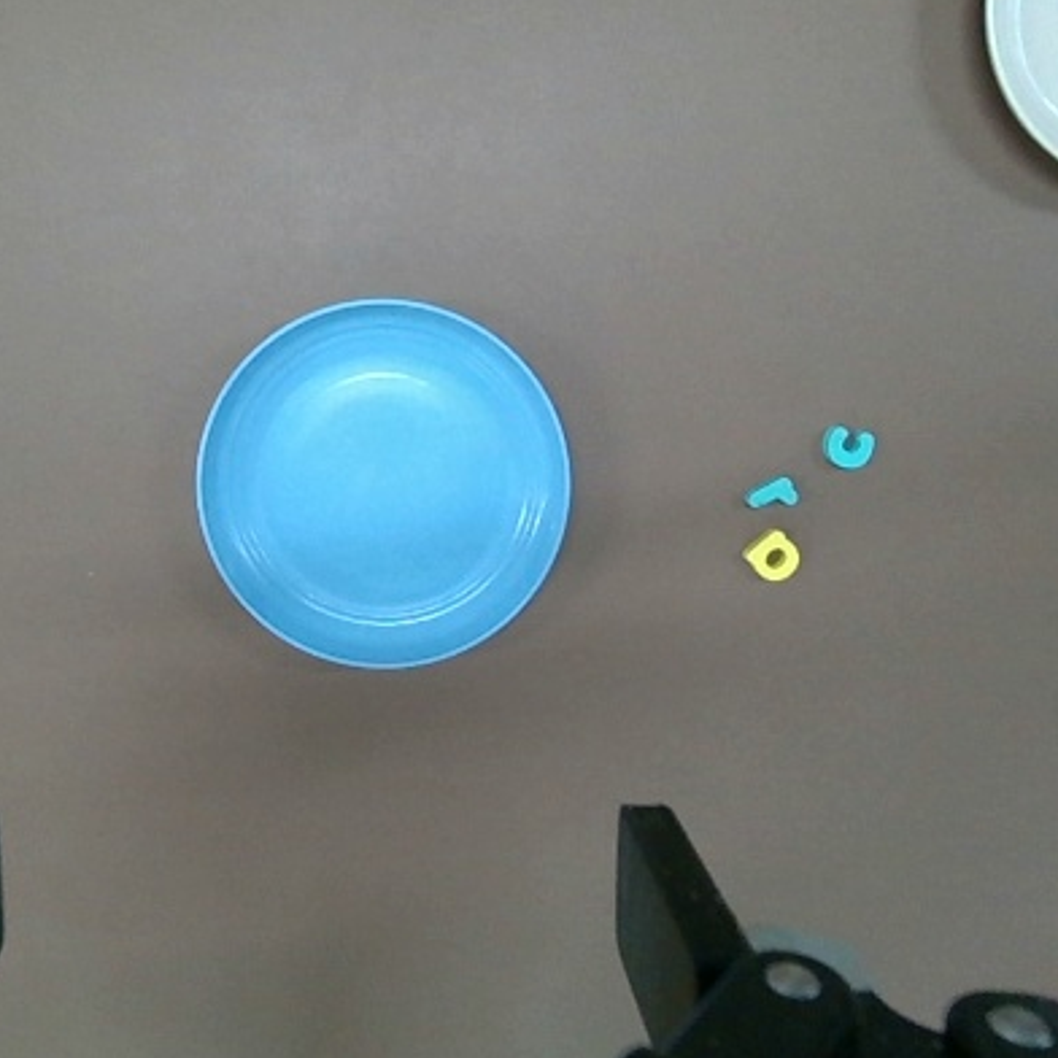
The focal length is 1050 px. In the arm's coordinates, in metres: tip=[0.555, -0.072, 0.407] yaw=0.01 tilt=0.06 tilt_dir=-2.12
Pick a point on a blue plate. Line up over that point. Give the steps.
Blue plate: pixel (387, 479)
Going straight down, the gripper lands at: (383, 444)
Error right in the image ≈ 0.002 m
Error up in the image ≈ -0.019 m
Image right, in the arm's axes = (cos(yaw), sin(yaw)) = (cos(0.01), sin(0.01)) = (1.000, 0.010)
Image up, in the arm's axes = (-sin(yaw), cos(yaw)) = (-0.010, 1.000)
Move = error right · image right + error up · image up = 0.002 · (1.000, 0.010) + (-0.019) · (-0.010, 1.000) = (0.002, -0.019) m
Target = tip + move = (0.555, -0.072) + (0.002, -0.019) = (0.557, -0.091) m
Distance to move = √(0.002² + (-0.019)²) = 0.019 m
Already lined up (within 0.02 m)? 0.019 < 0.02, so yes
